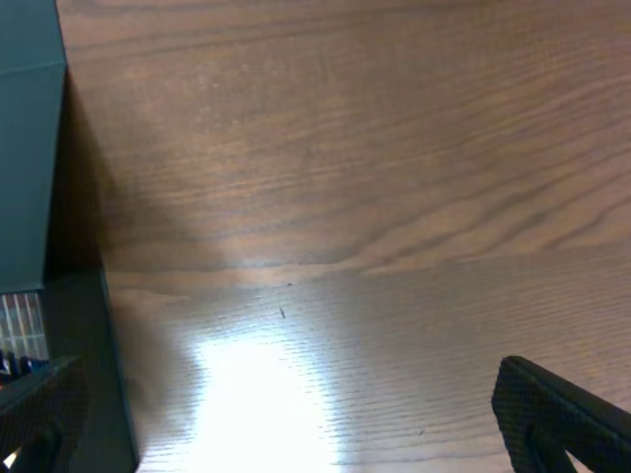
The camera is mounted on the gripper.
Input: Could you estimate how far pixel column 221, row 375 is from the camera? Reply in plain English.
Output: Pixel column 221, row 375 is at a depth of 0.354 meters.
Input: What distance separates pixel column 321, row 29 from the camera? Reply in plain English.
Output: The depth of pixel column 321, row 29 is 0.324 meters.
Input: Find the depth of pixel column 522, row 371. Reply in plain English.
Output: From the lens, pixel column 522, row 371 is about 0.089 meters away.
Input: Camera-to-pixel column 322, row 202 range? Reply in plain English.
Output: The depth of pixel column 322, row 202 is 0.339 meters.
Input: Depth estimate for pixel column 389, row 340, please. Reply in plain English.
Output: In camera coordinates, pixel column 389, row 340 has a depth of 0.352 meters.
